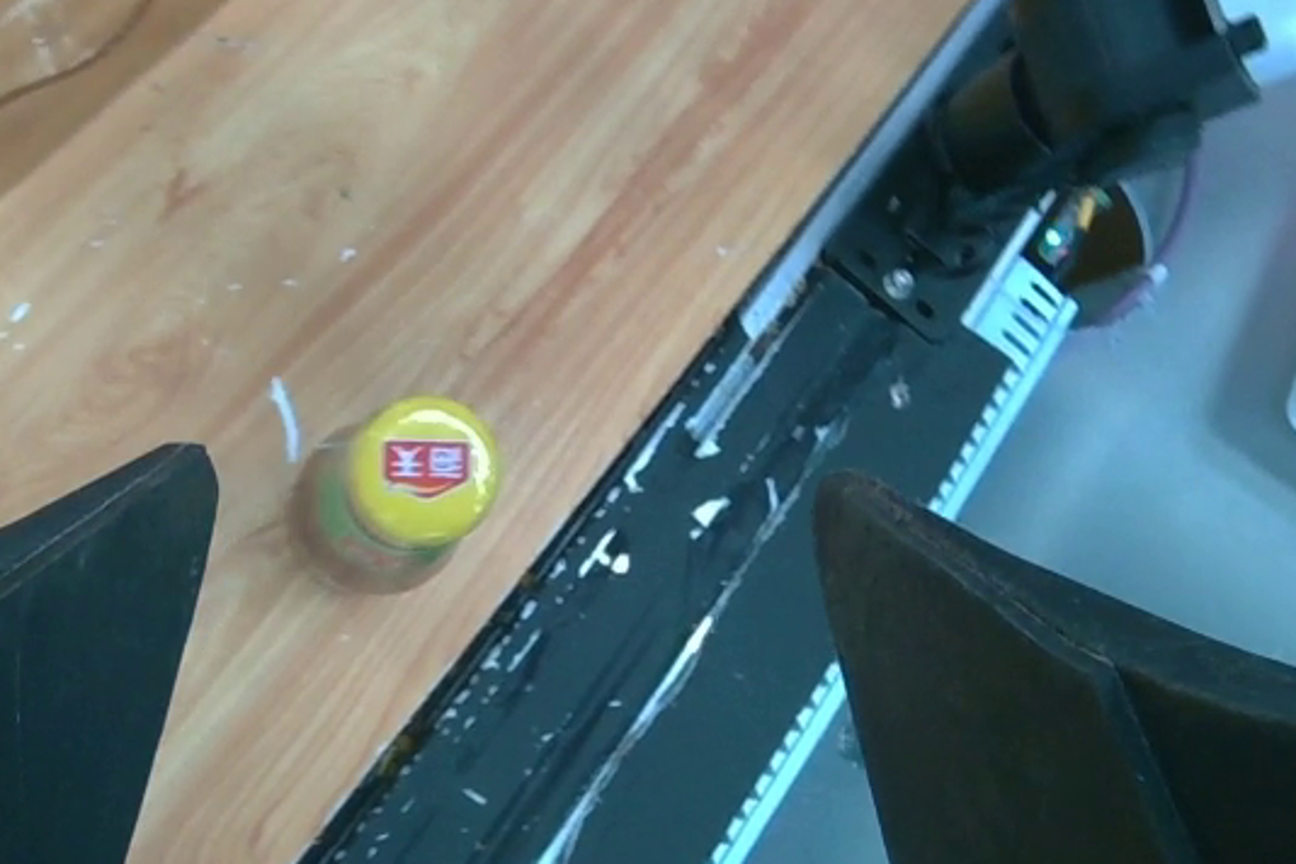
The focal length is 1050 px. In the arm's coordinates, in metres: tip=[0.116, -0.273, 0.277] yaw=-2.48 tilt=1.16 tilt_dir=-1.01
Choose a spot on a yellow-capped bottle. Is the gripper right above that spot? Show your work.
Yellow-capped bottle: pixel (406, 474)
Where the gripper would land: (433, 536)
Error right in the image ≈ -0.007 m
Error up in the image ≈ 0.013 m
Image right, in the arm's axes = (cos(yaw), sin(yaw)) = (cos(-2.48), sin(-2.48)) = (-0.789, -0.614)
Image up, in the arm's axes = (-sin(yaw), cos(yaw)) = (0.614, -0.789)
Move = error right · image right + error up · image up = -0.007 · (-0.789, -0.614) + 0.013 · (0.614, -0.789) = (0.014, -0.006) m
New position = tip + move = (0.116, -0.273) + (0.014, -0.006) = (0.130, -0.279) m
Distance to move = √(0.014² + (-0.006)²) = 0.015 m
Lined up (within 0.02 m)? 0.015 < 0.02, so yes
